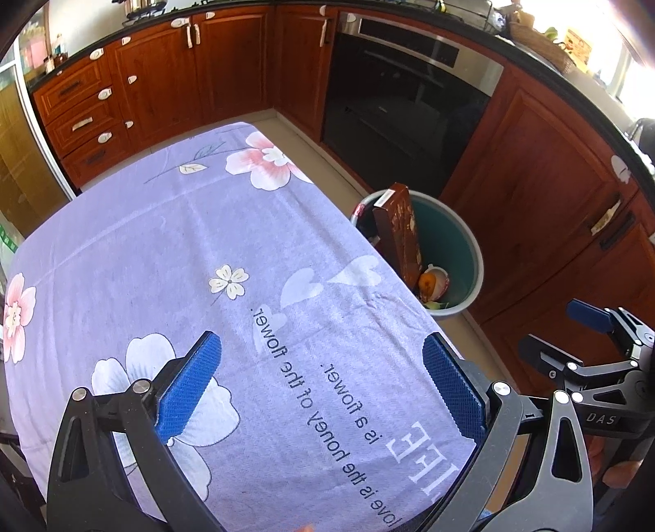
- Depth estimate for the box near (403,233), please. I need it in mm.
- Depth: 381 mm.
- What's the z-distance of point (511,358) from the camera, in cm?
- The camera is 57.9 cm from point (511,358).
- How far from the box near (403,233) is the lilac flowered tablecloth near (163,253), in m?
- Looks like 0.341 m.
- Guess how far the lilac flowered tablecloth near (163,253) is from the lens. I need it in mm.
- 245 mm, roughly.
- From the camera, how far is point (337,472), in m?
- I'd estimate 0.157 m.
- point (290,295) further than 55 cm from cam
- No.
